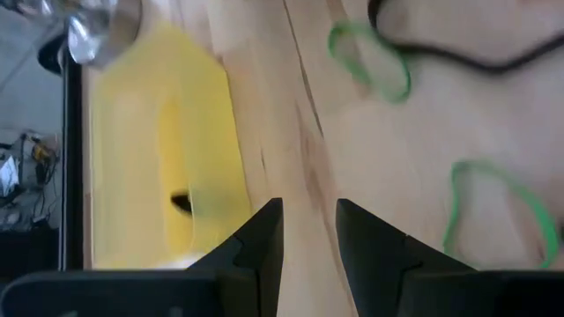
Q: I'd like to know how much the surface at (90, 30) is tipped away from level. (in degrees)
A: 27 degrees
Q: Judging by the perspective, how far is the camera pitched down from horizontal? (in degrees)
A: 56 degrees
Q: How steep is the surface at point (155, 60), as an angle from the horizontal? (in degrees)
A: 89 degrees
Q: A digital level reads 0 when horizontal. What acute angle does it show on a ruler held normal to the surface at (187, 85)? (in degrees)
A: 5 degrees
